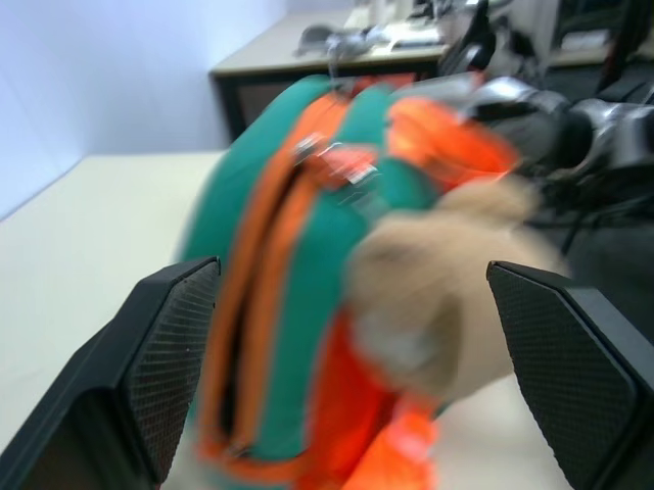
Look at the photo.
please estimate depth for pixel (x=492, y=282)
0.107m
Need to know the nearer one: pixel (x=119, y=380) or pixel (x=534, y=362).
pixel (x=119, y=380)
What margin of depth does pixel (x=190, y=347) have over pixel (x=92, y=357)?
0.021m
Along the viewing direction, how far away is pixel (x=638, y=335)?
0.066m
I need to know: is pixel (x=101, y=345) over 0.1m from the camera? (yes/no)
no
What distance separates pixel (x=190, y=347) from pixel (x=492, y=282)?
0.077m
